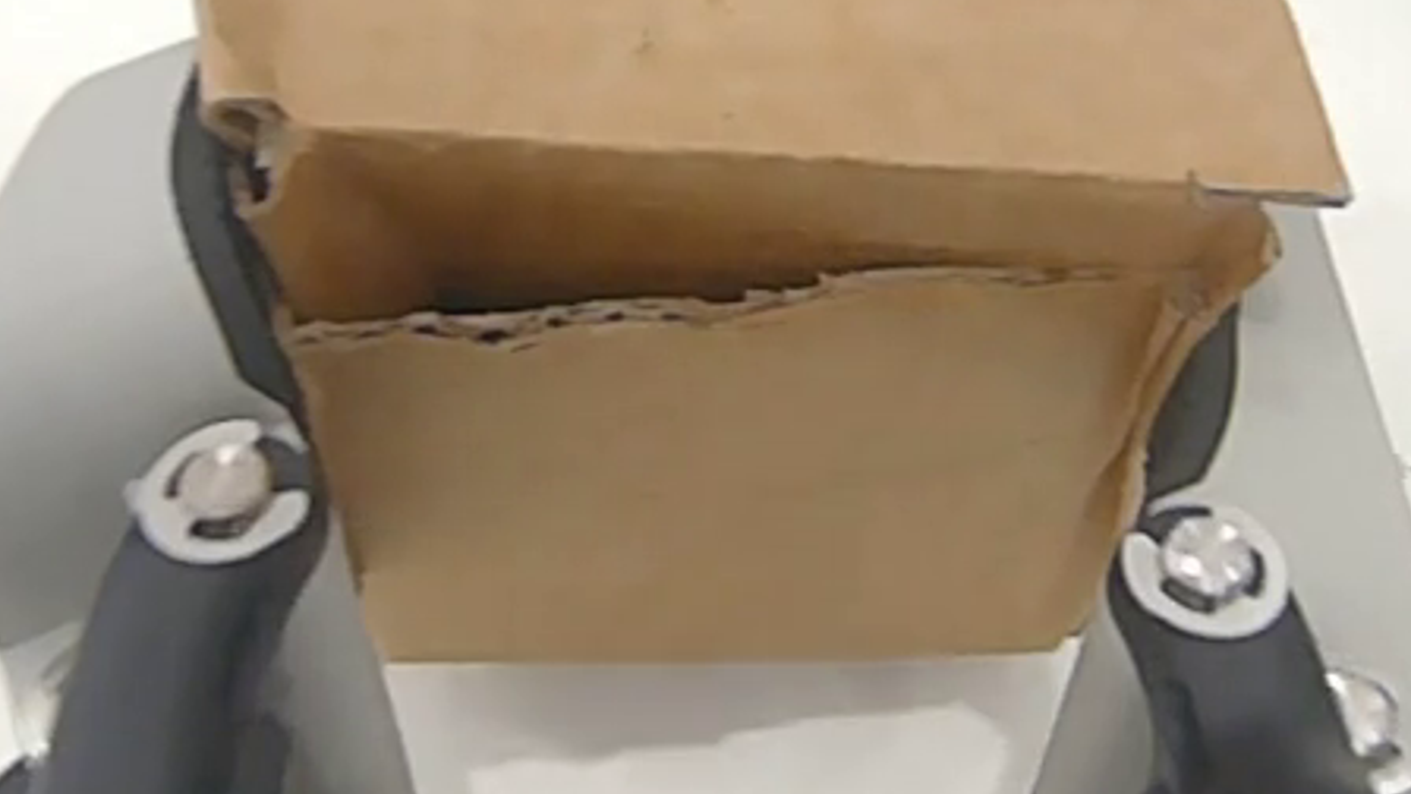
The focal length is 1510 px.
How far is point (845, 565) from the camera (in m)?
0.128
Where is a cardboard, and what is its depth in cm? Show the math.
Position in the image: (748, 42)
Edges: (212, 107), (1321, 107)
Size in the image = 1321 - 212 = 1109 px
Physical size ≈ 7.3 cm
Depth = focal length * physical size / size in the image = 1510 * 7.3 / 1109 = 9.9 cm
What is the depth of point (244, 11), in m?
0.103
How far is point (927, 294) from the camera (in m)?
0.103
